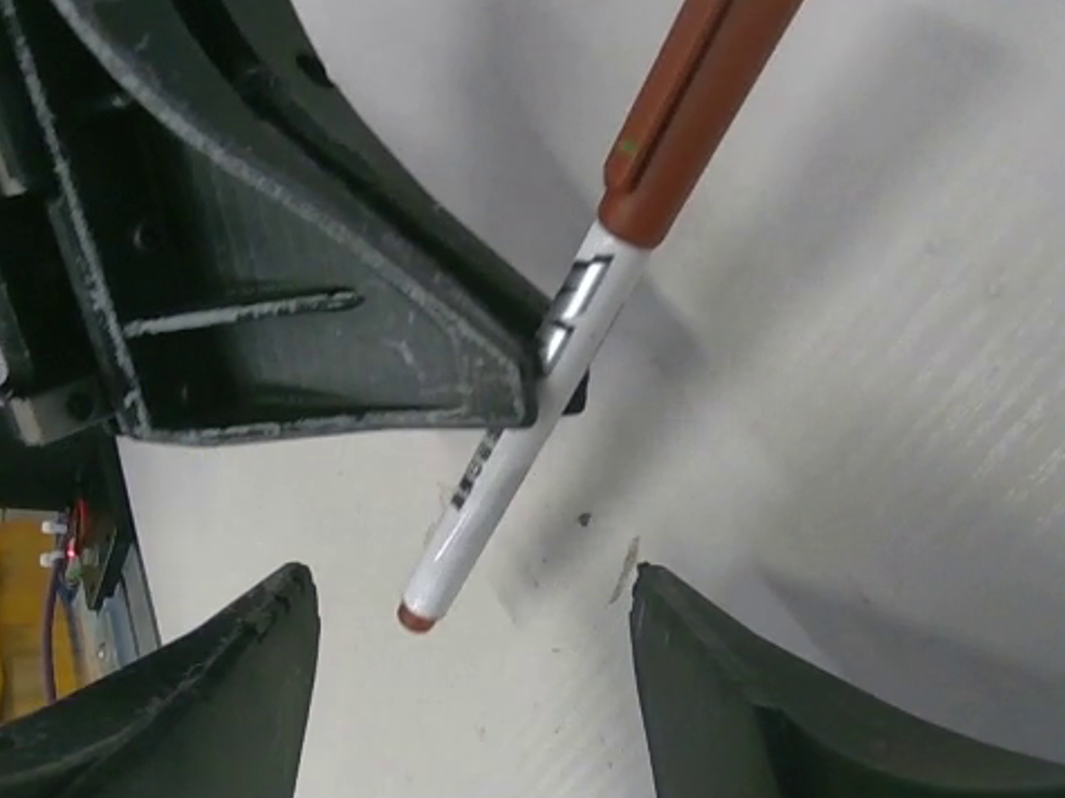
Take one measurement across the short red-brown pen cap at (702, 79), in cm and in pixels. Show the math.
Physical span ≈ 1.2 cm
Edge pixels: (659, 54), (743, 102)
Span in the image = √((743 - 659)² + (102 - 54)²) = 97 px
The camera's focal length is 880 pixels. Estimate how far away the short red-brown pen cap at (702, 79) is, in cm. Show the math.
Distance from the camera = focal length × physical span / span in the image = 880 × 1.2 / 97 = 10.9 cm
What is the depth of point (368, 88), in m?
0.295
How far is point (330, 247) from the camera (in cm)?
14.8
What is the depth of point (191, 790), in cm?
8.4
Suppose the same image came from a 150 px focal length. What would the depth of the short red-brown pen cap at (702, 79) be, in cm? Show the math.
Distance from the camera = focal length × physical span / span in the image = 150 × 1.2 / 97 = 1.9 cm
